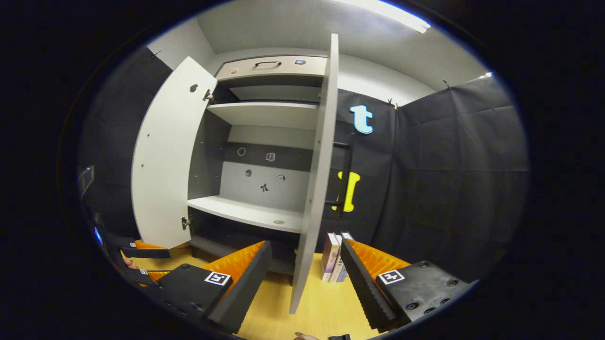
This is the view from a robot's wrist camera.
<question>does the spot at pixel (220, 139) sit further than 1000 mm away from the lens</question>
<answer>no</answer>
<question>the depth at the spot at pixel (372, 179) (millimetres)?</question>
<answer>1012</answer>
<question>What is the true 3D distance from the spot at pixel (220, 139) to the spot at pixel (284, 111) (millimetres)?</question>
<answer>386</answer>
<question>camera distance: the spot at pixel (289, 264) less than the spot at pixel (260, 175)?</question>
<answer>yes</answer>
<question>Does the gap between the lens and the spot at pixel (228, 97) exceed 300 mm?</question>
<answer>yes</answer>
<question>Work out how far the spot at pixel (417, 219) is from the camera's viewpoint. I need it in millimetres.</question>
<answer>702</answer>
<question>How far does the spot at pixel (284, 111) lie from the point of view of this shot (millimetres)?</question>
<answer>506</answer>
<question>What distance is there between the spot at pixel (289, 264) and the spot at pixel (228, 97) (millimetres)?</question>
<answer>944</answer>
